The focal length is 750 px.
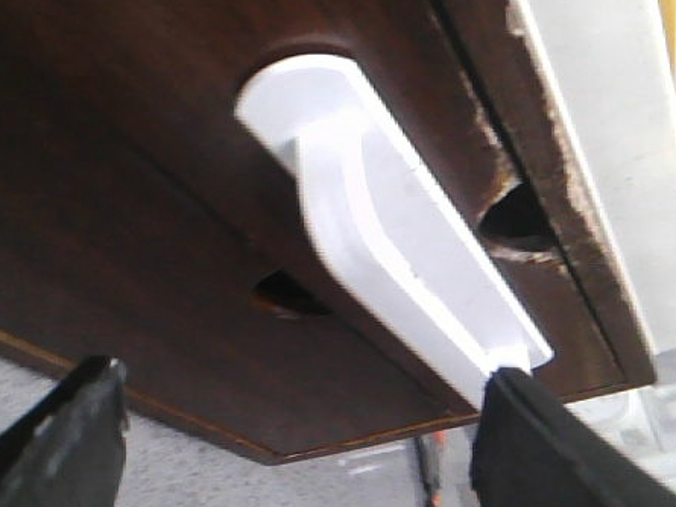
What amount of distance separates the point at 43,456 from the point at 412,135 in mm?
125

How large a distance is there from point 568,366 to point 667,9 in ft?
0.624

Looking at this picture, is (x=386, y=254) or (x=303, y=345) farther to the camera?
(x=303, y=345)

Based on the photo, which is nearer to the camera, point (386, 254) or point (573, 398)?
point (386, 254)

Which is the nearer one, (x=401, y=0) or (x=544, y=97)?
(x=401, y=0)

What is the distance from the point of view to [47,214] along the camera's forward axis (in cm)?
19.9

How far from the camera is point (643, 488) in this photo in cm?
8.4

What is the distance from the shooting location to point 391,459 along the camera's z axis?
0.619 m

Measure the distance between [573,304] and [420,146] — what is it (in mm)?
119

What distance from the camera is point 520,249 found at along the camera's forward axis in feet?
0.804

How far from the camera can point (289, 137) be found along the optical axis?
174 mm

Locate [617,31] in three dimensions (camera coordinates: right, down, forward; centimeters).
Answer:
(6.4, -5.1, 17.3)

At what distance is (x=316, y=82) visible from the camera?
0.528 ft

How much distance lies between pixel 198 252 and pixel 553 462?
149 mm

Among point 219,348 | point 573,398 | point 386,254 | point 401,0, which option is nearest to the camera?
point 401,0

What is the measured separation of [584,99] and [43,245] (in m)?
0.153

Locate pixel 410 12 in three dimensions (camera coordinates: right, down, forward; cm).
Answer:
(1.5, -4.9, 15.2)

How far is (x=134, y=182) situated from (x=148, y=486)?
0.189 meters

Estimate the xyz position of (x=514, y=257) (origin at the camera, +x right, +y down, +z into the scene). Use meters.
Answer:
(0.057, 0.001, 0.246)

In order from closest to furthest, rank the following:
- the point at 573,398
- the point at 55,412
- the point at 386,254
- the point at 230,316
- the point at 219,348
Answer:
the point at 55,412, the point at 386,254, the point at 230,316, the point at 219,348, the point at 573,398

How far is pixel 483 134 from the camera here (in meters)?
0.188

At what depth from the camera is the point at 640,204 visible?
0.237 meters

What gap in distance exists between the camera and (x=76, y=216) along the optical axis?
0.201 meters
